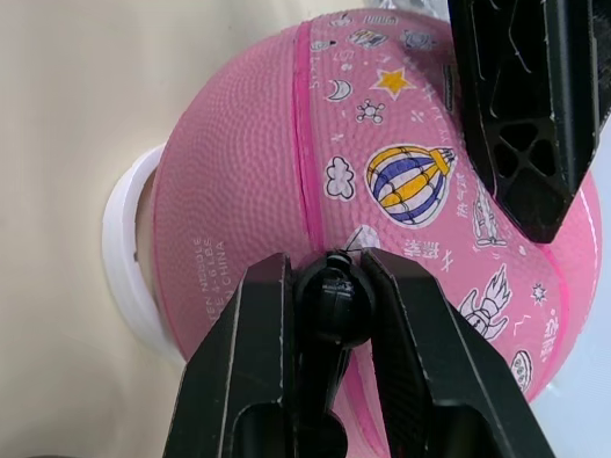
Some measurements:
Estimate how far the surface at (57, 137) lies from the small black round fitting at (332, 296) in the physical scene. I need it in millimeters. 189 mm
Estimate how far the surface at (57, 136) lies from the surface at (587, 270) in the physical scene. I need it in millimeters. 226 mm
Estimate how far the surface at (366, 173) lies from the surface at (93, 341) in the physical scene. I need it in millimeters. 153 mm
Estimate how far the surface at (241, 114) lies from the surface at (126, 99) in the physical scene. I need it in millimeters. 169 mm
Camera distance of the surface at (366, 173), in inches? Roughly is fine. 4 in
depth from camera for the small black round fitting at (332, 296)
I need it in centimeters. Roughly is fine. 8 cm
